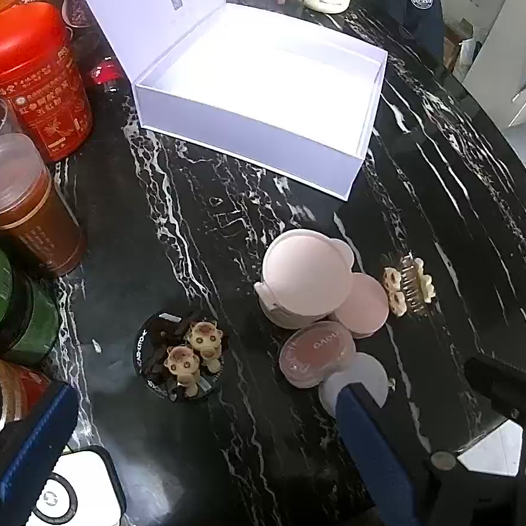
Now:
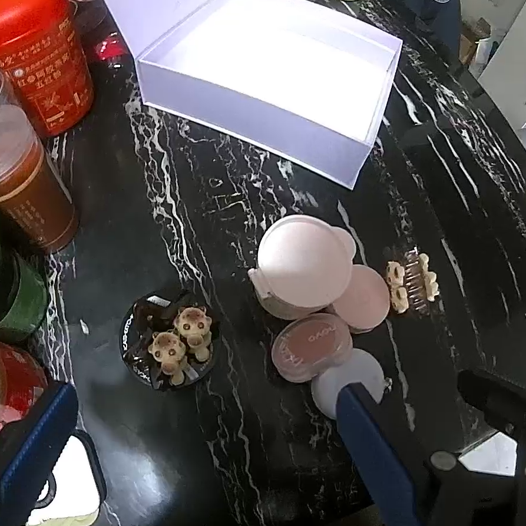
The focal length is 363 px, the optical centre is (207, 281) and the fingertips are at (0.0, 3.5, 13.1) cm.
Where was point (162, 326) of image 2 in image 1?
[174, 341]
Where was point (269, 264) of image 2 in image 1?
[274, 277]
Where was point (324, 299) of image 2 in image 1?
[327, 307]
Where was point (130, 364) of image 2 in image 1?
[145, 379]
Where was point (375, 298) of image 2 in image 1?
[375, 304]
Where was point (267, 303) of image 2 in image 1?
[273, 314]
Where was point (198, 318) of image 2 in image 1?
[209, 331]
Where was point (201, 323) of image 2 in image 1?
[213, 336]
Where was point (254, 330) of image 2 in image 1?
[261, 340]
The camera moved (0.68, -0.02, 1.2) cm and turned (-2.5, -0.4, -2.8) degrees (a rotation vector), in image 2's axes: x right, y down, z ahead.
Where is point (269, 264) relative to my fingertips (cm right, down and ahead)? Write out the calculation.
Match in image 1: (274, 277)
Lens distortion: small
With the camera's turn undone = (274, 277) rotated by (2.5, 0.4, 2.8) degrees = (277, 264)
Parallax in x = 277 − 269 = 8 px, too small to triangulate
Estimated depth ≈ 20.9 cm
Right of the camera = (x − centre x) × depth / focal length = (269 − 207) × 20.9 / 363 = 3.6 cm
Down from the camera = (y − centre y) × depth / focal length = (264 − 281) × 20.9 / 363 = -1.0 cm
From the fingertips = (right, down, depth) − fingertips = (3.6, -1.0, 20.9) − (0.0, 3.5, 13.1) = (3.6, -4.5, 7.8) cm
If I closed now, would that point be between the fingertips? no
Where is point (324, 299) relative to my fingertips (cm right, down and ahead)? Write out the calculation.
Match in image 1: (327, 307)
Lens distortion: small
With the camera's turn undone = (327, 307) rotated by (2.5, 0.4, 2.8) degrees = (328, 297)
Parallax in x = 328 − 324 = 4 px, too small to triangulate
Estimated depth ≈ 20.1 cm
Right of the camera ≈ 6.7 cm
Down from the camera ≈ 1.0 cm
From the fingertips = (right, down, depth) − fingertips = (6.7, 1.0, 20.1) − (0.0, 3.5, 13.1) = (6.7, -2.5, 7.0) cm
If I closed now, would that point be between the fingertips? no
